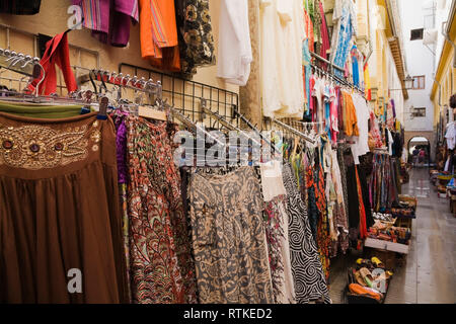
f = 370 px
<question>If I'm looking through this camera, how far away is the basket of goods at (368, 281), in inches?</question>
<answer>131.3 inches</answer>
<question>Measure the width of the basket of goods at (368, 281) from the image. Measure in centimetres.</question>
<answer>41.1 centimetres</answer>
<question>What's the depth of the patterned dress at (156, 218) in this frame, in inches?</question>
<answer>60.4 inches</answer>
